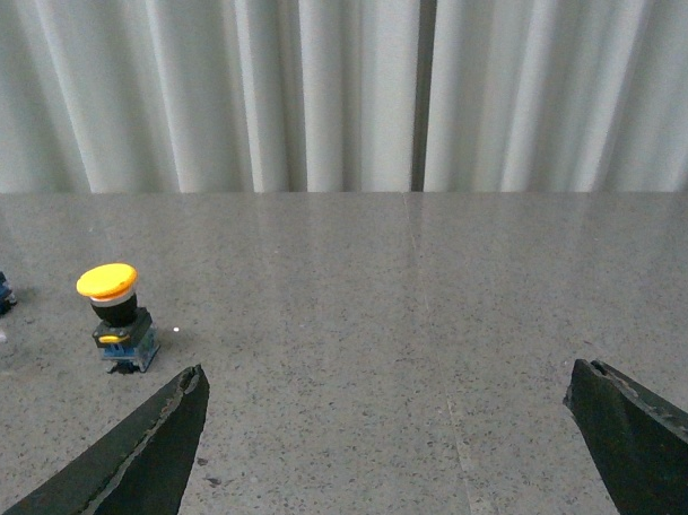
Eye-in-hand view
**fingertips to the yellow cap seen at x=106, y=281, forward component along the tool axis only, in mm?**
176 mm.

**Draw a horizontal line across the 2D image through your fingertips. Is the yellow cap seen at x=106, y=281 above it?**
Yes.

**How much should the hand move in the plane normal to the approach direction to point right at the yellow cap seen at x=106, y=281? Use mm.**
Left 161 mm / down 80 mm.

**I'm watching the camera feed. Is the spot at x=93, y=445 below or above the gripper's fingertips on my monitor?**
Below.

